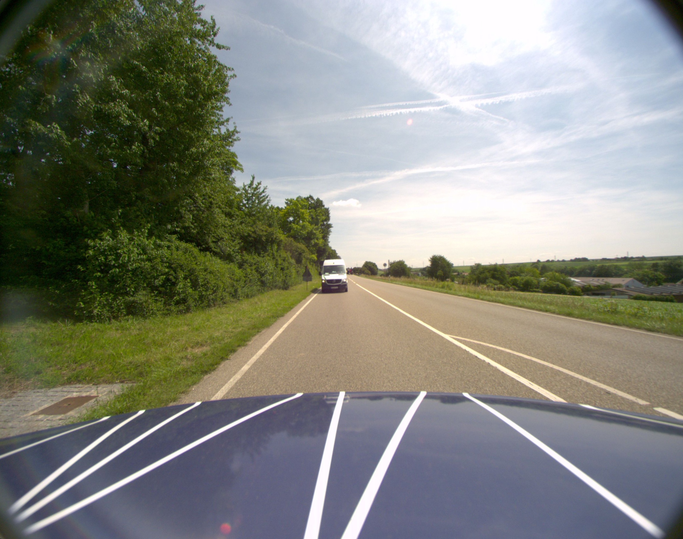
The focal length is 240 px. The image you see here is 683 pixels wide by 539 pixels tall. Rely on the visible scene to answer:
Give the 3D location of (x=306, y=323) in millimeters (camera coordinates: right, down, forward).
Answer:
(-1211, 1684, 7875)

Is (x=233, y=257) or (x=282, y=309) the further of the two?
(x=233, y=257)

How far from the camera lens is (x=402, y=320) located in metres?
8.05

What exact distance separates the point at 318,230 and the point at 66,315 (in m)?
44.0

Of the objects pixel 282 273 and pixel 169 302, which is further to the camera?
pixel 282 273

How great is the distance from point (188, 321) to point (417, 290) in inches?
687

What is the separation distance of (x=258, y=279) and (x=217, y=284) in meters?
5.07

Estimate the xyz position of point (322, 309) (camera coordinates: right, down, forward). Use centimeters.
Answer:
(-91, 165, 1074)

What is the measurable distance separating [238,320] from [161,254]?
11.3ft

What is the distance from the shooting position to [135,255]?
7042 mm

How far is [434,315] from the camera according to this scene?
29.0 ft

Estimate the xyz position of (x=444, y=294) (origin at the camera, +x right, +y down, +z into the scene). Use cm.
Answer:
(708, 157, 1665)

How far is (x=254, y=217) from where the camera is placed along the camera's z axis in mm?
18176

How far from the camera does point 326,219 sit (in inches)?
2200

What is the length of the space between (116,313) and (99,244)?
2.10 meters

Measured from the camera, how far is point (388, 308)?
34.4 feet

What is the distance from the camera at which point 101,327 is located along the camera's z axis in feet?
20.4

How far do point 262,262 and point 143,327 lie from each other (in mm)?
9850

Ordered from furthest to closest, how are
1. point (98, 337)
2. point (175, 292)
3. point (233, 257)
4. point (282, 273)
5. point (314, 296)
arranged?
1. point (282, 273)
2. point (314, 296)
3. point (233, 257)
4. point (175, 292)
5. point (98, 337)

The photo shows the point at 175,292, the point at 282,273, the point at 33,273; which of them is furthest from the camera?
the point at 282,273

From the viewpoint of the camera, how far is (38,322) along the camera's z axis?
6.18m

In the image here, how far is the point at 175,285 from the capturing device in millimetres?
8060

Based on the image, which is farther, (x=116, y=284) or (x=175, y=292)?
(x=175, y=292)
